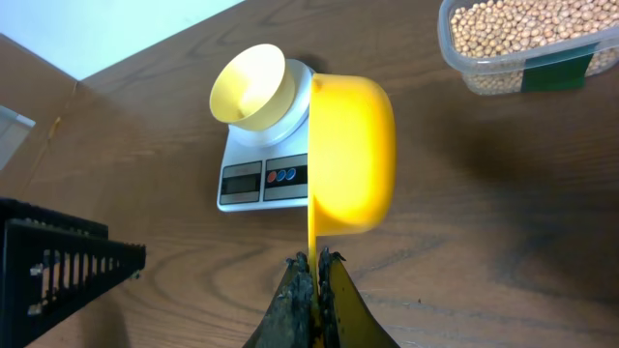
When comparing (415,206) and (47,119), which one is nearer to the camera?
(415,206)

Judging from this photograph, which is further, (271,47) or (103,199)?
(103,199)

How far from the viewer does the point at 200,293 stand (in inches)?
15.69

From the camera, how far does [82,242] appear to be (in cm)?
18.1

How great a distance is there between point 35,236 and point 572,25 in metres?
0.41

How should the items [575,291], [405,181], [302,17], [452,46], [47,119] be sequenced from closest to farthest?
1. [575,291]
2. [452,46]
3. [405,181]
4. [302,17]
5. [47,119]

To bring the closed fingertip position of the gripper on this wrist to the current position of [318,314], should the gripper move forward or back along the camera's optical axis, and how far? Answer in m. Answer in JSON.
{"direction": "back", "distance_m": 0.024}

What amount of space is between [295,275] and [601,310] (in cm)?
26.3

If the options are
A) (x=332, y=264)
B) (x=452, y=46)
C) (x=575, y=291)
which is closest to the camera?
(x=332, y=264)

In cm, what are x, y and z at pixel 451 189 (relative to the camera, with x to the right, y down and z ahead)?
(14.2, 1.7, 30.7)

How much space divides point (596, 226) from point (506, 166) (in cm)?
7.9

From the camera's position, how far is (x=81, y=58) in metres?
0.87

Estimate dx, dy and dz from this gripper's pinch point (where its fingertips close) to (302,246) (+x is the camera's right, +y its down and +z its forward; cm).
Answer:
(-0.4, 5.0, 26.3)

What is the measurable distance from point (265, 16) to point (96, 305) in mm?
576

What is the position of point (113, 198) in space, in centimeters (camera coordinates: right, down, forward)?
(-36.3, 5.0, 58.7)

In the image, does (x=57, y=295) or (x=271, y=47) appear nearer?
(x=57, y=295)

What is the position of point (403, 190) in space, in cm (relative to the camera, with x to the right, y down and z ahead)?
(10.2, 2.0, 32.9)

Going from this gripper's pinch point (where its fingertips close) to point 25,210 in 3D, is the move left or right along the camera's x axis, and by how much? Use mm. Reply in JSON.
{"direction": "left", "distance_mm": 220}

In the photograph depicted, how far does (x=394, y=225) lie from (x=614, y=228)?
16.7cm

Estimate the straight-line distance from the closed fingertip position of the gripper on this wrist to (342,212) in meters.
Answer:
0.03

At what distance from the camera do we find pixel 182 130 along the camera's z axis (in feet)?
1.88

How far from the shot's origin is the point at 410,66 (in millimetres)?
391

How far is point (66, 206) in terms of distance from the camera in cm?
66.3

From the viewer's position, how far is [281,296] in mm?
77

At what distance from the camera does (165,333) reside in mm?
397

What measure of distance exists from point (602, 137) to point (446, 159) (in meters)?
0.12

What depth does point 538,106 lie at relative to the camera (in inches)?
11.81
